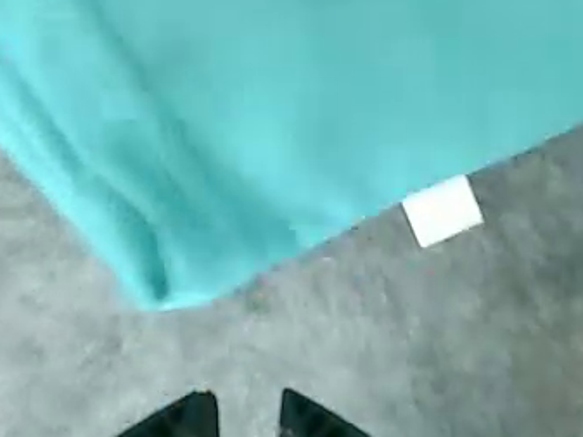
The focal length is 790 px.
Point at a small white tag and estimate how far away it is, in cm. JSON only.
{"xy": [442, 213], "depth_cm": 17.4}
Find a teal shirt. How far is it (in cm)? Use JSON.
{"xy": [374, 26], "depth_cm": 15.5}
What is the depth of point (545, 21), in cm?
15.2
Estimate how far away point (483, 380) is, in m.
0.205
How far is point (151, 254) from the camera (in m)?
0.176
